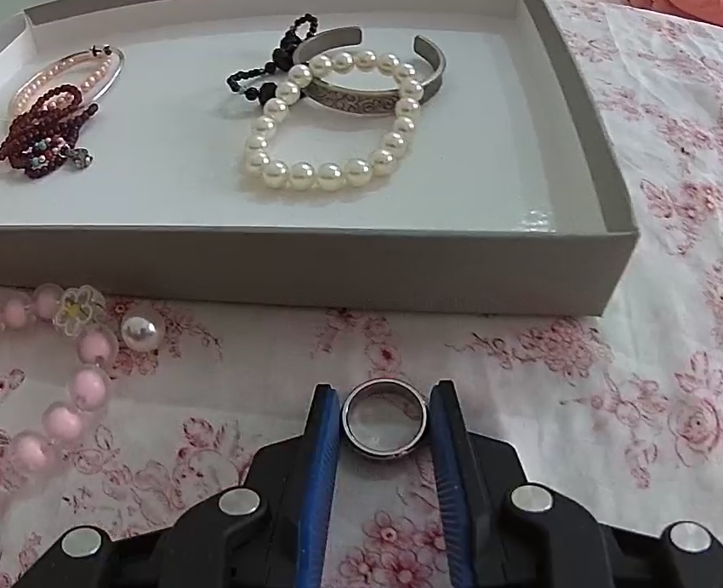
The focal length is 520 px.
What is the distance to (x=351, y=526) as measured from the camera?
0.114 m

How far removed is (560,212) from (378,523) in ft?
0.375

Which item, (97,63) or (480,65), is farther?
(97,63)

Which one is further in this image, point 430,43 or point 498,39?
point 498,39

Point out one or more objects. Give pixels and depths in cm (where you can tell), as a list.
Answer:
- grey tray (234, 263): 13.3 cm
- metal ring (384, 418)

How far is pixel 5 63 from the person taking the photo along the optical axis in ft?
0.861

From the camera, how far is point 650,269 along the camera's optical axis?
15.2 centimetres

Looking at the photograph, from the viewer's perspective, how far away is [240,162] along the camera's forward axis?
0.190 m

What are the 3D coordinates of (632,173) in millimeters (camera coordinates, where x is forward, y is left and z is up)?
(180, -105, 46)

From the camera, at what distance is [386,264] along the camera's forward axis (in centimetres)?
12.8

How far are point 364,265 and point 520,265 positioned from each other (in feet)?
0.125

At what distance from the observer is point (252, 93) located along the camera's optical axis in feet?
0.678

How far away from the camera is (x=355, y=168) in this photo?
0.570 ft

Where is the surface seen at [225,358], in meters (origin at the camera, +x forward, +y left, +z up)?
(0.142, 0.038, -0.018)

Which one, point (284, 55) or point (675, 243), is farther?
point (284, 55)

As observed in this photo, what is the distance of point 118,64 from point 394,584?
27.1 centimetres

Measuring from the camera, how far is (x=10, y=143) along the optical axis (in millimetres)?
202

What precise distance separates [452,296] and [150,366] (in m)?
0.087
